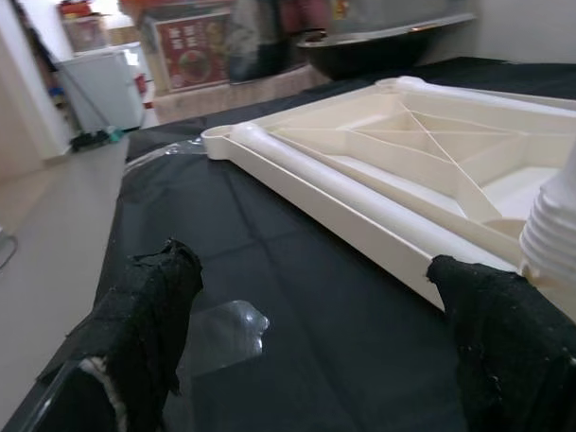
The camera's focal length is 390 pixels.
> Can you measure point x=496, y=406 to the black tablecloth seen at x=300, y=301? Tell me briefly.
Somewhere around 0.181 metres.
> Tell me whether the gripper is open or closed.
The gripper is open, with its two fingers spread wide apart.
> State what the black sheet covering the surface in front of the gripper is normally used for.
A sheet like that is normally used to cover and protect the surface beneath it.
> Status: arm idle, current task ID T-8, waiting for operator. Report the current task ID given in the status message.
The current task ID is T-8.
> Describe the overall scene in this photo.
A cream-coloured plastic frame with ribs on its underside and white tubes along its edges lies on a surface covered in black sheeting. Two dark, rough-wrapped gripper fingers reach in from the bottom of the view. In the blurry background there are a red box with a picture of food, a dark bowl-like object, other household items and a pale floor.
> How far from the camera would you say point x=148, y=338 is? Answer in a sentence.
It's 0.071 metres away.
